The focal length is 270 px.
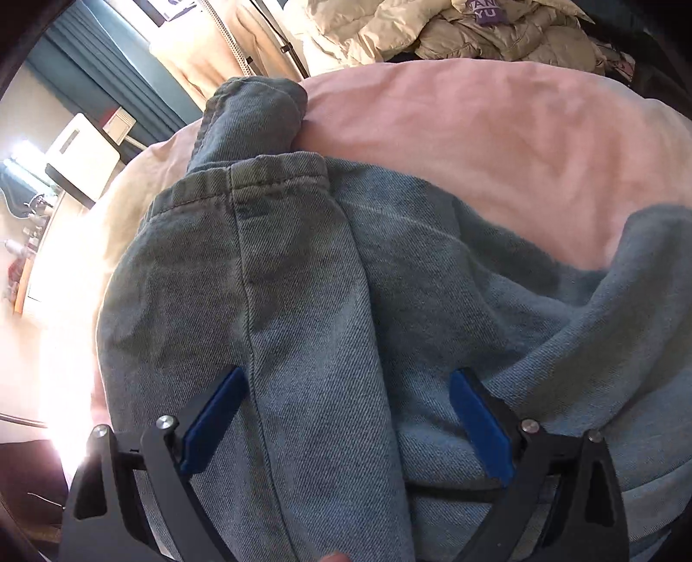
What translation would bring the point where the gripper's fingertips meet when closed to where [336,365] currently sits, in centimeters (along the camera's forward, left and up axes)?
(-3.8, 0.3, 0.9)

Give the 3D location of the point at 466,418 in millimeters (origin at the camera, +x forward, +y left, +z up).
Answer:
(82, -45, -46)

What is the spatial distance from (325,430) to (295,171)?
4.39 inches

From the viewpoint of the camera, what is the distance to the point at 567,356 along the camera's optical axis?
7.4 centimetres

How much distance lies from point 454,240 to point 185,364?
0.128m

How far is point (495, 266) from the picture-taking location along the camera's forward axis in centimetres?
9.9

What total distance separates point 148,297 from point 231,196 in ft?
0.205

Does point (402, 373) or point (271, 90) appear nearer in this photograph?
point (402, 373)

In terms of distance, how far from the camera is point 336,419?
0.285 feet

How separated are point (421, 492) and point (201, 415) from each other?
0.092m

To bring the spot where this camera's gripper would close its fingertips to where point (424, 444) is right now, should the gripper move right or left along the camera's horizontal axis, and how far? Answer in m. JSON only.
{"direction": "right", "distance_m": 0.031}

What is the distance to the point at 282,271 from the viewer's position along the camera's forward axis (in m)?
0.107

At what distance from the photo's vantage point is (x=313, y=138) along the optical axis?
150mm

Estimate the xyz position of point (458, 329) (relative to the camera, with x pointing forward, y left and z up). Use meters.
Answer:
(0.097, -0.045, -0.014)

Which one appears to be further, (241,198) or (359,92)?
(359,92)

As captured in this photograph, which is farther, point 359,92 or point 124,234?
point 124,234

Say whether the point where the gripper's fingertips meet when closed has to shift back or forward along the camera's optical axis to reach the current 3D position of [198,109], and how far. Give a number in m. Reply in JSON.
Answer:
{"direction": "forward", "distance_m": 0.802}

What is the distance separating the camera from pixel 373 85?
146 mm

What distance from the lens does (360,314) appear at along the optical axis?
10.0 centimetres

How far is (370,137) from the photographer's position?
0.138 metres

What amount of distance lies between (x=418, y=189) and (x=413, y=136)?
0.155 feet

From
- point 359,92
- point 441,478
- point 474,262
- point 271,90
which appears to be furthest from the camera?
point 359,92

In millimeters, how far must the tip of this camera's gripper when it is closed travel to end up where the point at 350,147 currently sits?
123

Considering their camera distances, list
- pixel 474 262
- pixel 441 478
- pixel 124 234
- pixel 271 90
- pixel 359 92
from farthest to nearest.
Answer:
pixel 124 234 > pixel 359 92 > pixel 271 90 > pixel 474 262 > pixel 441 478

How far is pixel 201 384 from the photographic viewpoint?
0.097 m

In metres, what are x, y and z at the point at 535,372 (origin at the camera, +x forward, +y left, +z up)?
(0.079, -0.073, -0.030)
